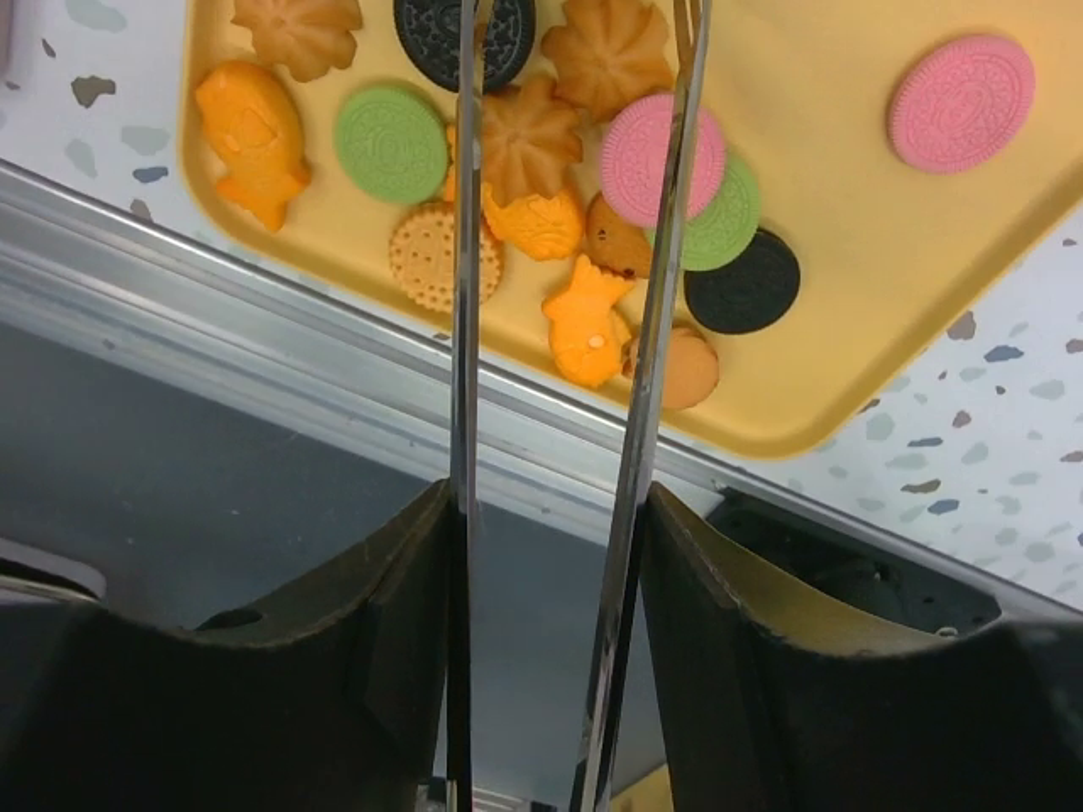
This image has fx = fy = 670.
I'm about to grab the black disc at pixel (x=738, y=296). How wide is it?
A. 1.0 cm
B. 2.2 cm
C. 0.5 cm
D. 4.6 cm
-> D
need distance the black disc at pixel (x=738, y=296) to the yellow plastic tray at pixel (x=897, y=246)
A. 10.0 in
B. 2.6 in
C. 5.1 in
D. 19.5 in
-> B
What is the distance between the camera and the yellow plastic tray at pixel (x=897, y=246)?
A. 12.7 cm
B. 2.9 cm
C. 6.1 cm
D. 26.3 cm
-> D
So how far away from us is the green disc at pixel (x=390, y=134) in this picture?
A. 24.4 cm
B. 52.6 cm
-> A
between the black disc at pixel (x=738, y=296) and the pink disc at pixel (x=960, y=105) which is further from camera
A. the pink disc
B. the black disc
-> B
